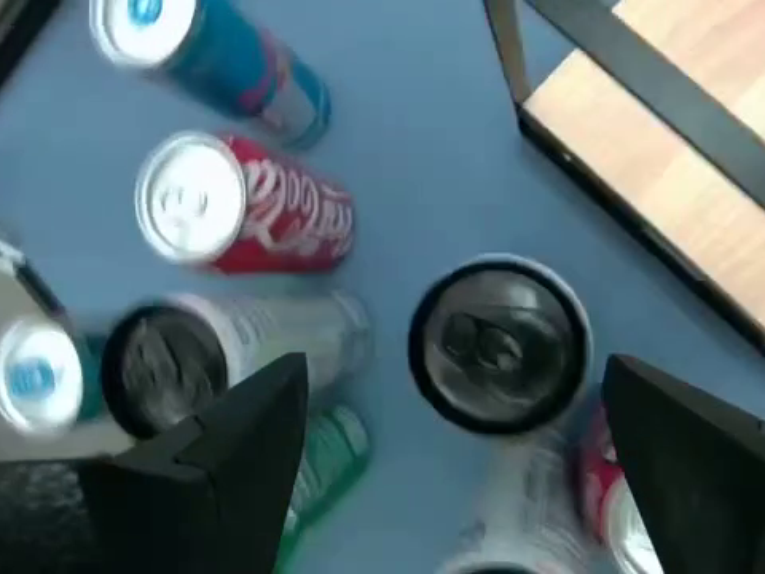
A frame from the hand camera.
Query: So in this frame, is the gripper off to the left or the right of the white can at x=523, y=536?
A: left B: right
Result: A
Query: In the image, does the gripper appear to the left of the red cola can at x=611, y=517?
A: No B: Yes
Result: B
